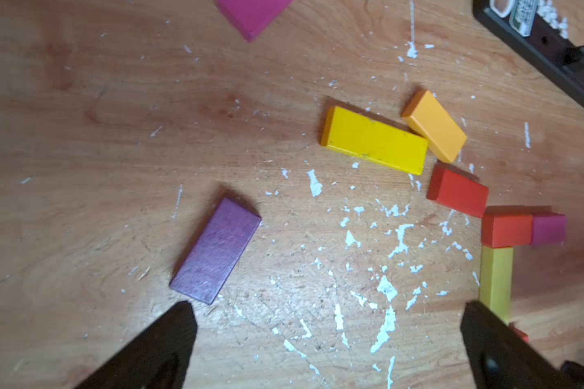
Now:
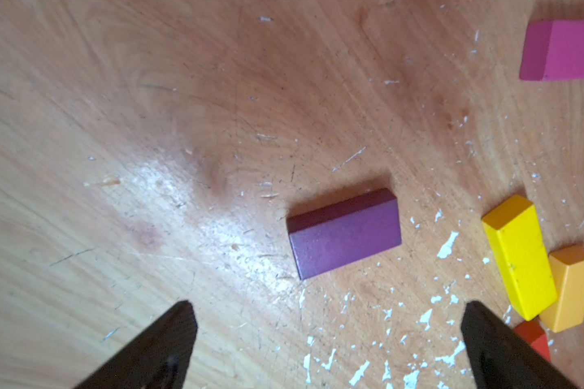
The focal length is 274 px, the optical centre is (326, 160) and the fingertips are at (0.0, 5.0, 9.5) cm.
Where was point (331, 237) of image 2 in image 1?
[202, 260]
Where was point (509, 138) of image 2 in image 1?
[284, 81]
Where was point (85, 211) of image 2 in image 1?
out of view
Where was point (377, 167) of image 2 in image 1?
[205, 187]
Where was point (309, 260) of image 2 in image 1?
[210, 285]
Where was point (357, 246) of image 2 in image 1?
[229, 248]
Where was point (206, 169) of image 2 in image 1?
[80, 299]
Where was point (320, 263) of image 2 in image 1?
[219, 280]
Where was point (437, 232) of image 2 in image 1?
[296, 182]
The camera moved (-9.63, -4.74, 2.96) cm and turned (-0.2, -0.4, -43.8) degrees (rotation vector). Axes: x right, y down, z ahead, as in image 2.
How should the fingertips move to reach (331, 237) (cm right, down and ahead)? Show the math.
In image 1: (202, 260)
Lens distortion: small
Without the rotation = (202, 260) rotated by (0.2, 0.4, 43.8) degrees = (170, 146)
Parallax in x = 170 - 331 = -161 px
Pixels from centre = 170 - 326 = -156 px
Depth = (focal length · move right - pixels from centre · move ahead) / parallax = (274 · (-9.63) - (-156) · 2.96) / (-161) = (-2638.62 - (-461.76)) / (-161) = -2176.86 / (-161) = 13.5 cm
Right of the camera ≈ 0.2 cm
Down from the camera ≈ 3.6 cm
From the fingertips = (right, down, depth) - fingertips = (0.2, 3.6, 13.5) - (0.0, 5.0, 9.5) = (0.2, -1.4, 4.0) cm
Is that point where the fingertips would close? no
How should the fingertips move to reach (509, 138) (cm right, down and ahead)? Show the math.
In image 1: (284, 81)
Lens distortion: small
Without the rotation = (284, 81) rotated by (0.2, 0.4, 43.8) degrees = (352, 74)
Parallax in x = 352 - 509 = -157 px
Pixels from centre = 352 - 326 = 26 px
Depth = (focal length · move right - pixels from centre · move ahead) / parallax = (274 · (-9.63) - 26 · 2.96) / (-157) = (-2638.62 - 76.96) / (-157) = -2715.58 / (-157) = 17.3 cm
Right of the camera = (x - centre x) · depth / focal length = (509 - 326) · 17.3 / 274 = 11.6 cm
Down from the camera = (y - centre y) · depth / focal length = (138 - 160) · 17.3 / 274 = -1.4 cm
From the fingertips = (right, down, depth) - fingertips = (11.6, -1.4, 17.3) - (0.0, 5.0, 9.5) = (11.6, -6.4, 7.8) cm
Is that point where the fingertips would close? no
